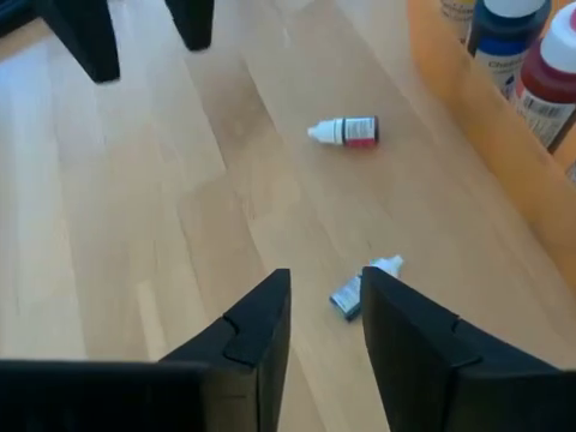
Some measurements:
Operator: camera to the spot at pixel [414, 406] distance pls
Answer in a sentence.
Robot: The spot at pixel [414, 406] sits about 0.069 metres away.
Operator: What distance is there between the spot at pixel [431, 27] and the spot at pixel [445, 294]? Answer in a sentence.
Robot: I get 0.161 metres.
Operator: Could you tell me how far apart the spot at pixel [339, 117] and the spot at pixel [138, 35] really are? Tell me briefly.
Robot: About 0.233 metres apart.
